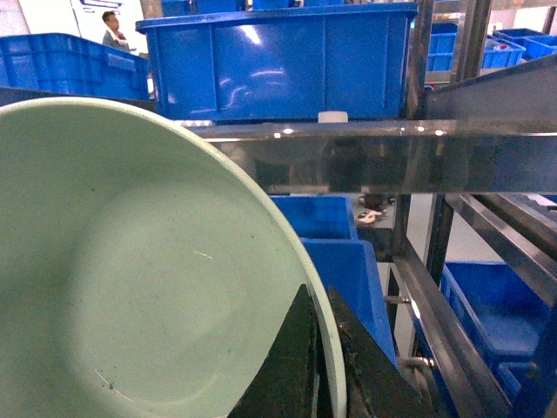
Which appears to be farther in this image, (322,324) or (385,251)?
(385,251)

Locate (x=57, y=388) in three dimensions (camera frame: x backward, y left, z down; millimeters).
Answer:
(-117, 76, 57)

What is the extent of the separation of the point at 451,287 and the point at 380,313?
812mm

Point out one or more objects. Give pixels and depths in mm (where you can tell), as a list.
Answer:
- green bowl [130,279]: 120 mm
- cross bar [392,158]

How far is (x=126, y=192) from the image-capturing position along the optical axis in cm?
11.1

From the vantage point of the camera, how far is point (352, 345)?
0.074 m

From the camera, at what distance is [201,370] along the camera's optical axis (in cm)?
11.8

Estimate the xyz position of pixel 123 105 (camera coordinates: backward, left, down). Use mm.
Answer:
(-69, 32, -22)

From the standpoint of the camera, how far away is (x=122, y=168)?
0.102 m

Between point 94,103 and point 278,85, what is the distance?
1.853 ft

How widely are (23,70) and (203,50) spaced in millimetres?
376

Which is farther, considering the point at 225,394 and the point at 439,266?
the point at 439,266

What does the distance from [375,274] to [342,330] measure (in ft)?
1.576

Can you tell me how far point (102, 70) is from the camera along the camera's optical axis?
720 mm

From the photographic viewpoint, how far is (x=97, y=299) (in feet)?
0.398

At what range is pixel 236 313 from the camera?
0.373 ft

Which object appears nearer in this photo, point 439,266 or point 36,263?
point 36,263

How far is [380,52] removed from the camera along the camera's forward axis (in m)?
0.559
